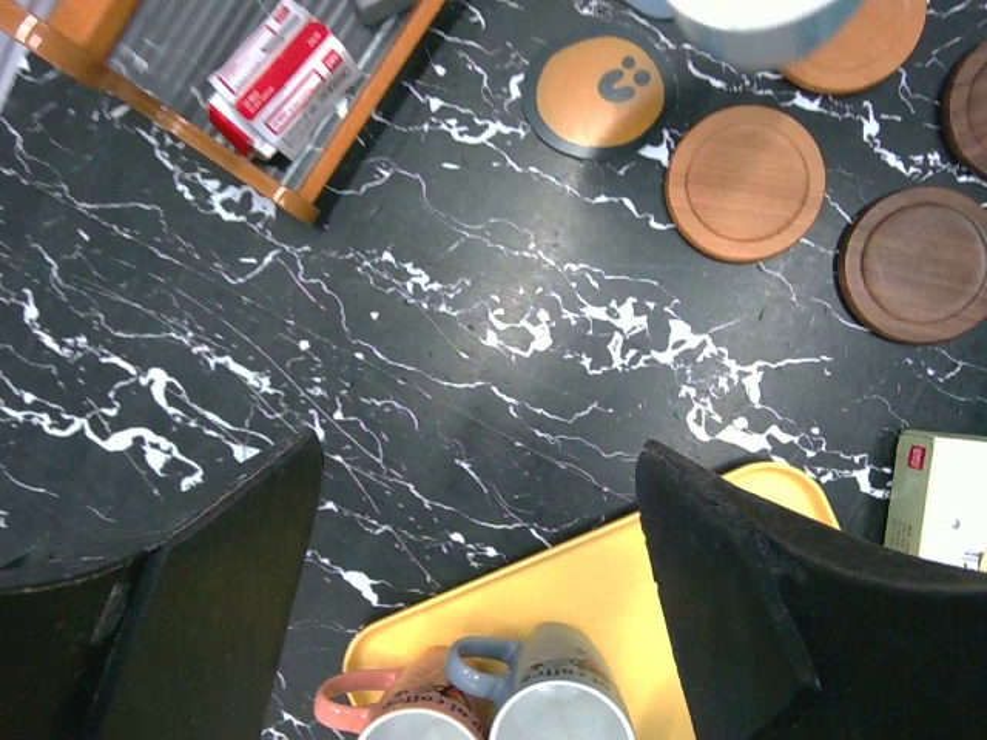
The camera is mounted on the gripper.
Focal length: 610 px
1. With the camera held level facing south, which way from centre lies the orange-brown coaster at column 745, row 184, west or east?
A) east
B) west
B)
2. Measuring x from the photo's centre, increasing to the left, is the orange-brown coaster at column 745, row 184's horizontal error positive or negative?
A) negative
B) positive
A)
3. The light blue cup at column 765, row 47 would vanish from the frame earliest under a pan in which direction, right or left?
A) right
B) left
B)
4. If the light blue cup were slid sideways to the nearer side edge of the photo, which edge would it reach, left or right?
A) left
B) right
B)
